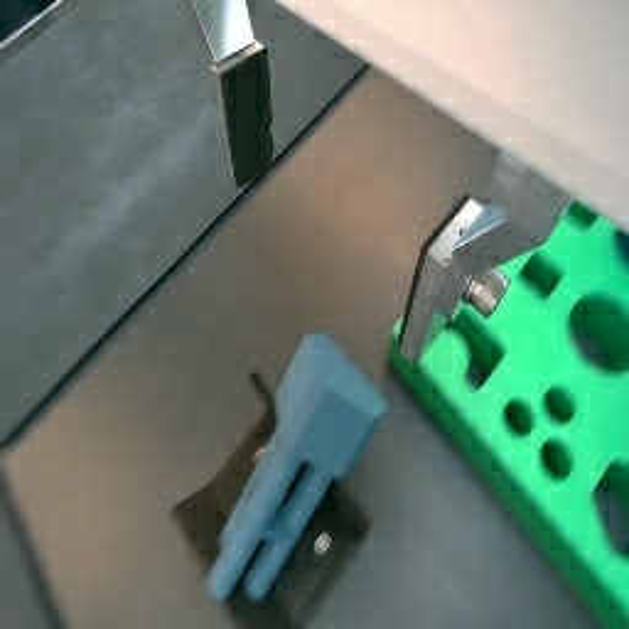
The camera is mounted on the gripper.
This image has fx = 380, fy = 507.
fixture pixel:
(554,369)
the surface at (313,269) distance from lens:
41.1 cm.
